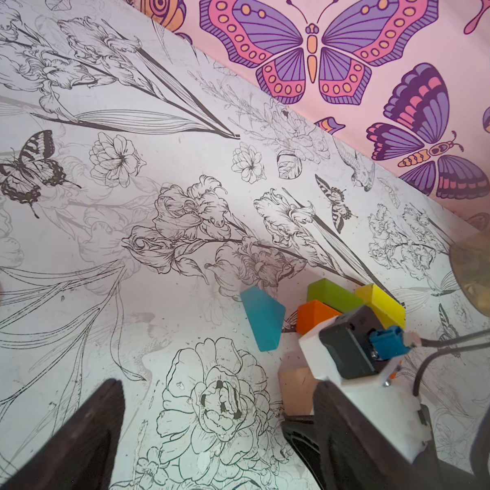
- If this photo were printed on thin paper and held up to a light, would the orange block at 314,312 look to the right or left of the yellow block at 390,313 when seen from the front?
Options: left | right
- left
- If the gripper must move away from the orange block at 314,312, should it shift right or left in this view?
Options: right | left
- left
